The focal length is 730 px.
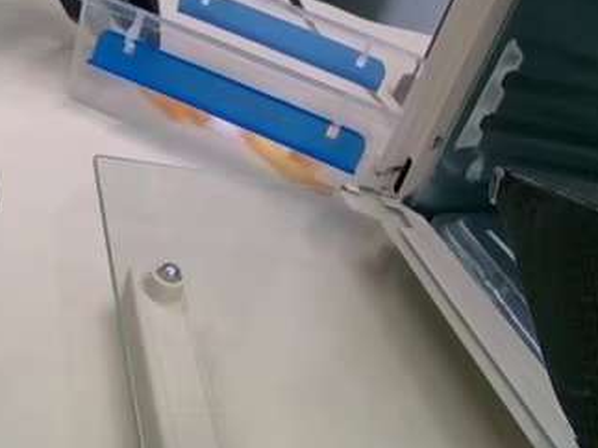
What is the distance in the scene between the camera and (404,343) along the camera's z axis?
1.085 ft

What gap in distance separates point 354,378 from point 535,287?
0.681 feet

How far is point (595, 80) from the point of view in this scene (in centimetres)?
36.0

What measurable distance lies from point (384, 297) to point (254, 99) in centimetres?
11.4

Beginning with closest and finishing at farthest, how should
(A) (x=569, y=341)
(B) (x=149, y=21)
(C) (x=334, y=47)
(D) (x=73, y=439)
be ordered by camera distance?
(A) (x=569, y=341) → (D) (x=73, y=439) → (B) (x=149, y=21) → (C) (x=334, y=47)

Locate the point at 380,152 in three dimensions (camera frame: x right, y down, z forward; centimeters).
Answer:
(3.9, -3.5, 36.4)

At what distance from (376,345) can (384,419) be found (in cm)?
4.3

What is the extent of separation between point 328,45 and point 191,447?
1.071 feet

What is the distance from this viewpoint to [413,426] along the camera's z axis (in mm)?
289

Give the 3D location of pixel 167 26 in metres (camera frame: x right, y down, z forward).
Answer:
(-0.065, -0.098, 0.352)

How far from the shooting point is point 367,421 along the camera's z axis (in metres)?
0.284

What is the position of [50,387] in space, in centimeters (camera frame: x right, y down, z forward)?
(-7.9, 5.2, 23.1)

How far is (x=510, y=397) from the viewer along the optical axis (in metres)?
0.271

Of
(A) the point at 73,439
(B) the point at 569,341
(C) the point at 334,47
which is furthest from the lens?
(C) the point at 334,47

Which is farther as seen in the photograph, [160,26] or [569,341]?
[160,26]

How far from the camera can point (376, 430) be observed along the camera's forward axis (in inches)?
11.04

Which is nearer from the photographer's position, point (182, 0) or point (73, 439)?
point (73, 439)

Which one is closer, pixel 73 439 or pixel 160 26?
pixel 73 439

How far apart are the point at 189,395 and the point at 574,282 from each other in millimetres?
164

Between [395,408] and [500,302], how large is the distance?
0.065 metres

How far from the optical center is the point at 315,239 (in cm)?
37.9

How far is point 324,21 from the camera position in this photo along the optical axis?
1.634 feet

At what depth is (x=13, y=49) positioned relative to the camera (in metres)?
0.412
